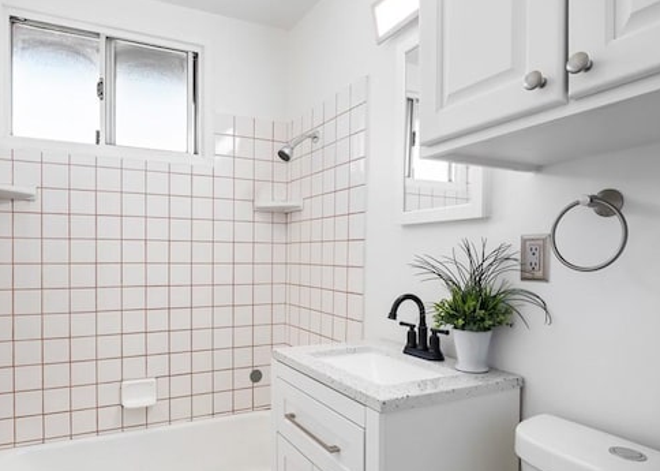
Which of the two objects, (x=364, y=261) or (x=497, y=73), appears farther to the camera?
(x=364, y=261)

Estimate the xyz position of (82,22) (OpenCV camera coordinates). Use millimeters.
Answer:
(-1174, -1002, 2184)

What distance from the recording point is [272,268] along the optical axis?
2542mm

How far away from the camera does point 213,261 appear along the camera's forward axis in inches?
93.8

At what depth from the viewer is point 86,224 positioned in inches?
83.5

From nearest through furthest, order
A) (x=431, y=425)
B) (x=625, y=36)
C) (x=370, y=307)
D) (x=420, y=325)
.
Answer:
1. (x=625, y=36)
2. (x=431, y=425)
3. (x=420, y=325)
4. (x=370, y=307)

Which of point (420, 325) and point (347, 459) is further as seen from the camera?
point (420, 325)

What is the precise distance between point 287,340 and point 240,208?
0.77 m

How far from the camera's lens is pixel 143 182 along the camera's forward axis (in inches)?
88.2

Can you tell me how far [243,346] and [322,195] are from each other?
938 millimetres

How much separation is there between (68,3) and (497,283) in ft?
7.35

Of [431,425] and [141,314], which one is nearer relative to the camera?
[431,425]

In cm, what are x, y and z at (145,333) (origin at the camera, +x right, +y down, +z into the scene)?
(-92, 49, 222)

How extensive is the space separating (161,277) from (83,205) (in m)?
0.49

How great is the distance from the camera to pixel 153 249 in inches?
88.4

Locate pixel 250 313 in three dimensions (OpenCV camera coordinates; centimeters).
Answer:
(-44, 43, 248)

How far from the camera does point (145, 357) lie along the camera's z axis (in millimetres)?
2213

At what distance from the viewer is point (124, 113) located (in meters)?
2.34

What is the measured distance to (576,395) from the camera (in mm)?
1082

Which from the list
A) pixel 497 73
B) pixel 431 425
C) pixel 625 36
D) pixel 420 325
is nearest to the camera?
pixel 625 36

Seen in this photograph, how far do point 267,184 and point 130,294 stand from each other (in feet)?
3.02

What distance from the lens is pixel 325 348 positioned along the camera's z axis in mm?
1535

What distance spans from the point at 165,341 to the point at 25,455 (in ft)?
2.45
